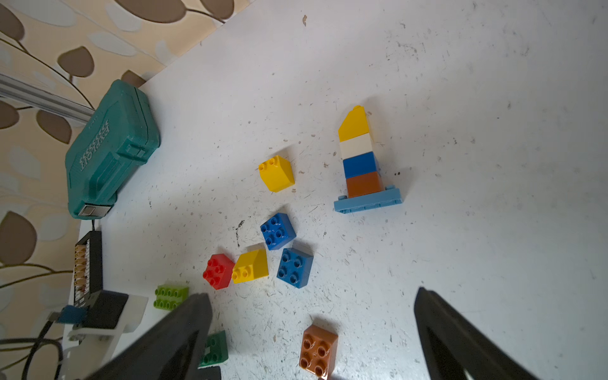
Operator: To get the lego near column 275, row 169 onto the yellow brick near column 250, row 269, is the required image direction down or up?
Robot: down
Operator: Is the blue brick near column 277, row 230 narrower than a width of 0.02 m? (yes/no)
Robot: no
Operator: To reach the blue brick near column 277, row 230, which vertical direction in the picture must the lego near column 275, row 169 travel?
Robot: down
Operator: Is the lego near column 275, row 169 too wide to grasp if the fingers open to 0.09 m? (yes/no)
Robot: no
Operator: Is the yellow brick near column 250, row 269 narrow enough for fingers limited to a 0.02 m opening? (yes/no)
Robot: no
